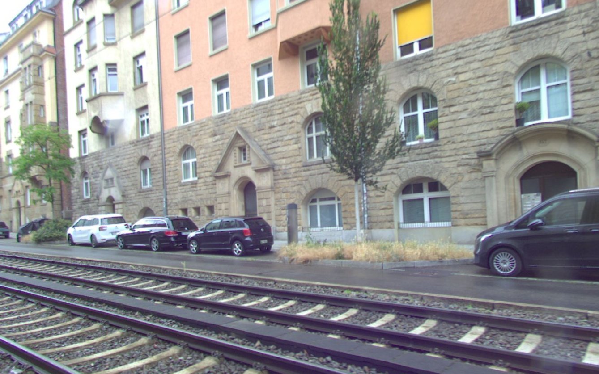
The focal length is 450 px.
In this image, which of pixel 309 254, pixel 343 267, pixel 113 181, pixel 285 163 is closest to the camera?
pixel 343 267

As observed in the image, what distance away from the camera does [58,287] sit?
31.1ft

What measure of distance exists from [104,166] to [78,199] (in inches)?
182

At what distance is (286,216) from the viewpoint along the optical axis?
2061 centimetres

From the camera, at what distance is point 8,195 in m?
44.1

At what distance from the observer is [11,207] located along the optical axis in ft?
144

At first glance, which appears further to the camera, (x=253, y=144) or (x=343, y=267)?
(x=253, y=144)

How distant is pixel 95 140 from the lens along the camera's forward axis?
1282 inches

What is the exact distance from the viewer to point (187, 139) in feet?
83.4

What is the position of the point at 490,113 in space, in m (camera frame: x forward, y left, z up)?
(15.09, -6.31, 2.35)

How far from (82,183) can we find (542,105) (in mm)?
31608

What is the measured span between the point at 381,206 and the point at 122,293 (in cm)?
1102

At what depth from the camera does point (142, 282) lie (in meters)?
11.1

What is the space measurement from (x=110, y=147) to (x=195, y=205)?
435 inches

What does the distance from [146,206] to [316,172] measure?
13708 millimetres

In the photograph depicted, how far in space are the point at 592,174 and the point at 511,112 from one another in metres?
2.98

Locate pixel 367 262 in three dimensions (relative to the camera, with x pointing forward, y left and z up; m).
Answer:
(12.40, -1.91, -2.06)

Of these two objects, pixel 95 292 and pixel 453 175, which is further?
pixel 453 175

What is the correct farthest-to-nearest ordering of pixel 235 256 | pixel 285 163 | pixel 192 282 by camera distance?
pixel 285 163, pixel 235 256, pixel 192 282

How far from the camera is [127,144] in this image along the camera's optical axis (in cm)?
2963

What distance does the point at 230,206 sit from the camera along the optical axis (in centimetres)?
2288

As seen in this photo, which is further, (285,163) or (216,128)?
(216,128)

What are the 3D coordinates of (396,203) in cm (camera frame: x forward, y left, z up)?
(1738, -373, -65)
